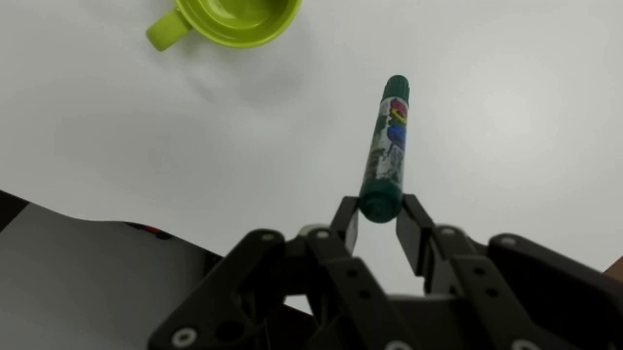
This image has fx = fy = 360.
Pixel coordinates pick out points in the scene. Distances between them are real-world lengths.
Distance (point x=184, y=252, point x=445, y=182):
29 inches
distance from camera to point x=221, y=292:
4 inches
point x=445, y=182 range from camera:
18 inches
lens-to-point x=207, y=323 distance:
3 inches
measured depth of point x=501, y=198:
19 inches
